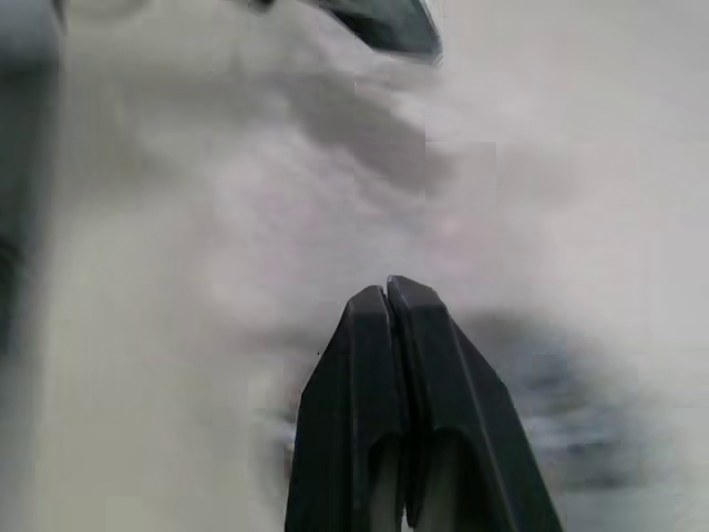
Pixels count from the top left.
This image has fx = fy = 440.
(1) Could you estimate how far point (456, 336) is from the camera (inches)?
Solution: 2.8 in.
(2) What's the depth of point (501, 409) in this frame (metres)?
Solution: Depth: 0.063 m.
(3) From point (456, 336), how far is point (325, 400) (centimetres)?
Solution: Around 2.4 cm.
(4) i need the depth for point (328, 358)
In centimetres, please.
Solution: Around 7.1 cm.
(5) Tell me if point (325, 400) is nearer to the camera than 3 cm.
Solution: No
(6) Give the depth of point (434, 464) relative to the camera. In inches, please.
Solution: Point (434, 464) sits about 2.4 in away.
